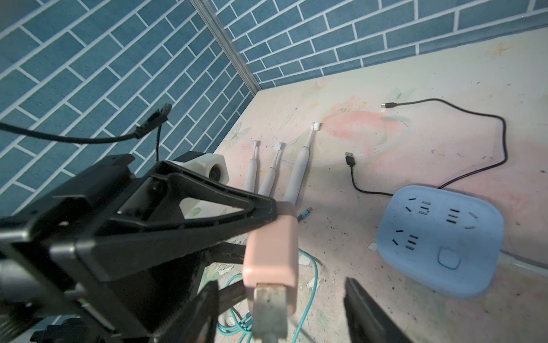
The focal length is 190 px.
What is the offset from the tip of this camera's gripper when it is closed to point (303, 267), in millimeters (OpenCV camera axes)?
(40, 74, 193)

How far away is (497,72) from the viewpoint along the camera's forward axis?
301mm

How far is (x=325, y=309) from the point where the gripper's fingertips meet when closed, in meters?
0.191

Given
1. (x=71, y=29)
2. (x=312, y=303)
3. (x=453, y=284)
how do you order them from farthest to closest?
(x=71, y=29)
(x=312, y=303)
(x=453, y=284)

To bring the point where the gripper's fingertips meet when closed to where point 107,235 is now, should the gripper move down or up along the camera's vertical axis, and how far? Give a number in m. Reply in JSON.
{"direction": "up", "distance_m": 0.027}

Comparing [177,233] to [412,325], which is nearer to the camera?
[177,233]

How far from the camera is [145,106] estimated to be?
0.553 m

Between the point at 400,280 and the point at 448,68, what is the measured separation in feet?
1.207

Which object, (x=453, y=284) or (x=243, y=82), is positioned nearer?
(x=453, y=284)

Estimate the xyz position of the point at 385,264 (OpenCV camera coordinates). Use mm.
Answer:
(134, 99, 237)

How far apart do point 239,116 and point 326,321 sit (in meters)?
0.698

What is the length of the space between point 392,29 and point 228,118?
551mm

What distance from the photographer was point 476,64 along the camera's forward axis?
0.327 m

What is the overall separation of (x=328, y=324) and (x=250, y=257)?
0.204 metres

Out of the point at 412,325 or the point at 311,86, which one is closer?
the point at 412,325

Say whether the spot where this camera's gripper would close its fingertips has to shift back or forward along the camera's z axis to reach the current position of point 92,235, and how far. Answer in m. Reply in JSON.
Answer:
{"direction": "back", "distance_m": 0.017}

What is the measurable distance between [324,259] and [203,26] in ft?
2.412

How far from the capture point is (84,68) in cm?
45.7

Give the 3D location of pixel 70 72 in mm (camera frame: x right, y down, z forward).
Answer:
(-473, -226, 443)

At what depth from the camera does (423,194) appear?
233 mm

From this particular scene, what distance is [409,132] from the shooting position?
0.323m

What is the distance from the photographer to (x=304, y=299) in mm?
263

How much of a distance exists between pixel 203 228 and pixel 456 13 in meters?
0.546

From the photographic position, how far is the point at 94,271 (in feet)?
0.260

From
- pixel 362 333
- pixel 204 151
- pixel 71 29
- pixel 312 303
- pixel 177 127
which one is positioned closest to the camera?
pixel 362 333

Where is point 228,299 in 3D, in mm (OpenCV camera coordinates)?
(-28, 67, 113)

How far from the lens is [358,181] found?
0.320 m
